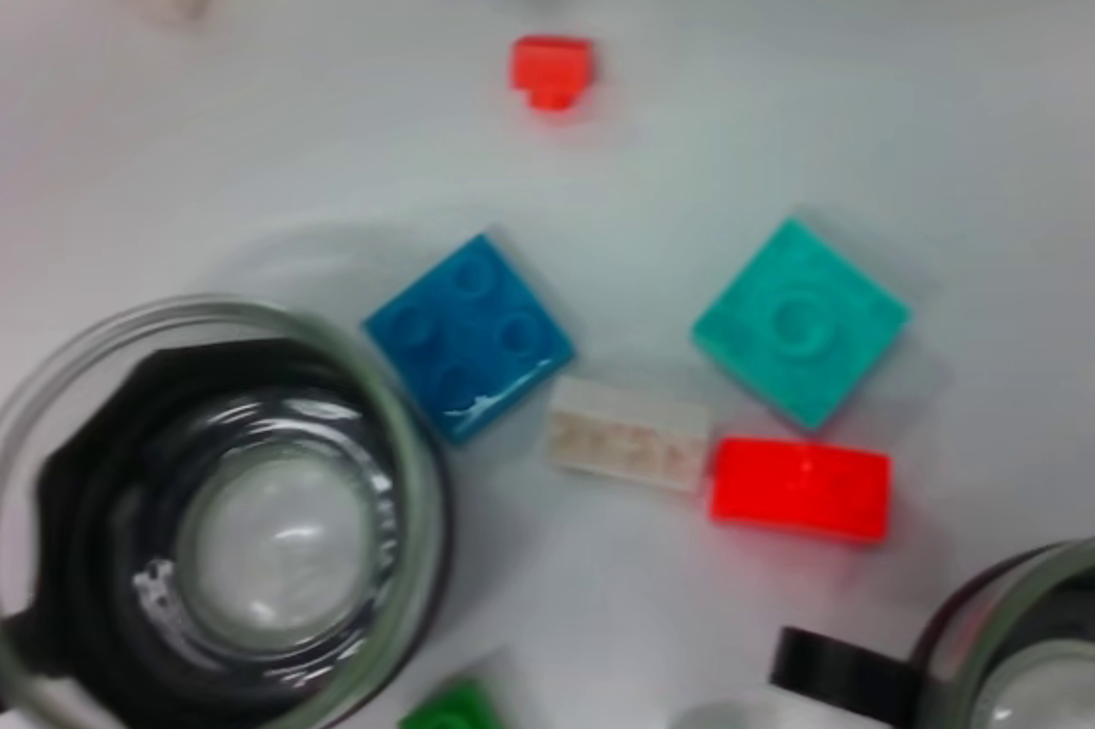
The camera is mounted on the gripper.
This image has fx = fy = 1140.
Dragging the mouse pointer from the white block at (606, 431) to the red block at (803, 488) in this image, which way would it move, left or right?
Right.
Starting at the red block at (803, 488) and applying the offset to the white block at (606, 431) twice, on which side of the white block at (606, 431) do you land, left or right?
Left.
